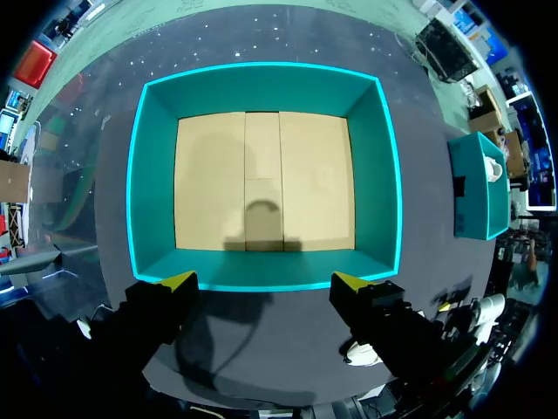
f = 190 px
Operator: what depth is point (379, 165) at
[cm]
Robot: Roughly 24.5 centimeters.
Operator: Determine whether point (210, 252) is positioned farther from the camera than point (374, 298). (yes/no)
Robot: Yes.
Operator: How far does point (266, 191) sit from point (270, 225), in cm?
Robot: Somewhere around 6.2 centimeters.
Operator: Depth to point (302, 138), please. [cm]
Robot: Looks like 33.3 centimeters.
